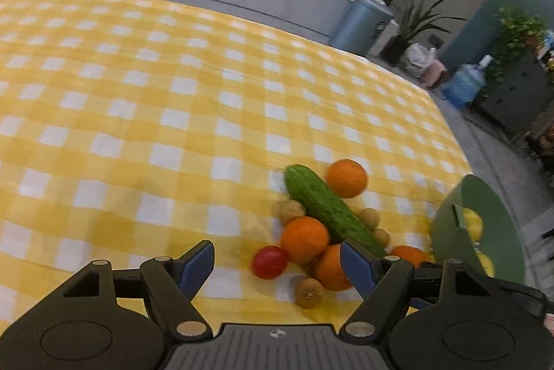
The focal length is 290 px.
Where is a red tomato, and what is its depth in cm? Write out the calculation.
Position in the image: (270, 262)
Edge pixels: (262, 279), (277, 246)
Apparent size = sqrt((277 - 262)**2 + (279 - 246)**2) = 36 px
True size ~ 3.0 cm
Depth = focal length * true size / apparent size = 290 * 3.0 / 36 = 24.2 cm
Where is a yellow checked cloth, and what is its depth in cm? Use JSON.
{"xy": [122, 105], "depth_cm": 27.1}
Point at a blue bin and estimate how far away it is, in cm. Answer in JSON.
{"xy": [360, 22], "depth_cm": 139.7}
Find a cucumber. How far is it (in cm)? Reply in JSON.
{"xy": [330, 215], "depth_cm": 26.2}
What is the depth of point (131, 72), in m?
0.302
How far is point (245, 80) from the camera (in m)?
0.377
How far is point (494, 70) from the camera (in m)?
1.944
